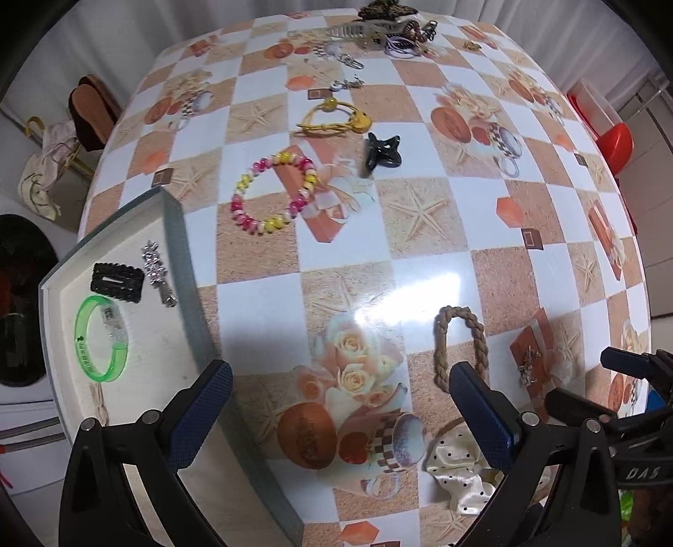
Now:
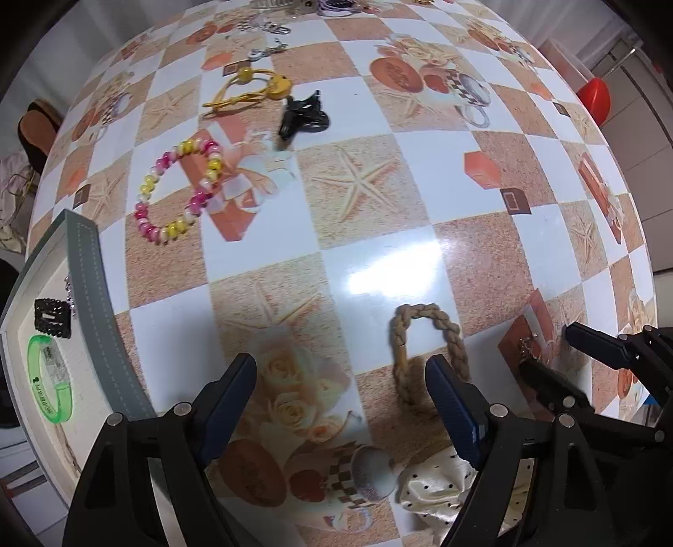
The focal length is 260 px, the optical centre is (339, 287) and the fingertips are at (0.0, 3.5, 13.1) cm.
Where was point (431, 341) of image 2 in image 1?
[463, 335]
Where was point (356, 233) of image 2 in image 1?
[417, 250]
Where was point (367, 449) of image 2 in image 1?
[408, 417]
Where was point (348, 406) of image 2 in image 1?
[399, 379]
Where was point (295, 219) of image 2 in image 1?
[373, 233]
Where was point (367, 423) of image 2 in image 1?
[411, 394]
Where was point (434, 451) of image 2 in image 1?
[458, 422]
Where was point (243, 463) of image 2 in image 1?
[303, 425]
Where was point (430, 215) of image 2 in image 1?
[469, 243]
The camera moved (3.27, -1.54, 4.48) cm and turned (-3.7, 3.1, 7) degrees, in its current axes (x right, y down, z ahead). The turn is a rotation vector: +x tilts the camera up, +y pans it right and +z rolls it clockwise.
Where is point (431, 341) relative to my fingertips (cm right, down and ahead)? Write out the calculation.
Same point in image 1: (463, 335)
Lens distortion: small
Corrected for the turn = (463, 335) rotated by (3.7, -3.1, -7) degrees = (449, 303)
Disparity in y = 303 - 341 = -38 px
Pixels from centre = 303 - 287 = 16 px
Depth = (focal length · move down - pixels from centre · move ahead) / disparity = (260 · (-1.54) - 16 · 4.48) / (-38) = (-400.4 - 71.68) / (-38) = -472.08 / (-38) = 12.4 cm
Right of the camera ≈ 4.7 cm
Down from the camera ≈ 2.8 cm
Offset = (right, down, depth) - fingertips = (4.7, 2.8, 12.4) - (0.0, 3.5, 13.1) = (4.7, -0.7, -0.7) cm
Between the fingers? maybe
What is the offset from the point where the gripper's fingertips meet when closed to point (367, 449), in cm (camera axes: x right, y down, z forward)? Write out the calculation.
Same point in image 1: (408, 417)
Lens distortion: too large to triangulate
Depth ≈ 12.1 cm
Right of the camera ≈ 1.5 cm
Down from the camera ≈ 8.8 cm
Offset = (right, down, depth) - fingertips = (1.5, 8.8, 12.1) - (0.0, 3.5, 13.1) = (1.5, 5.3, -1.0) cm
Between the fingers? no
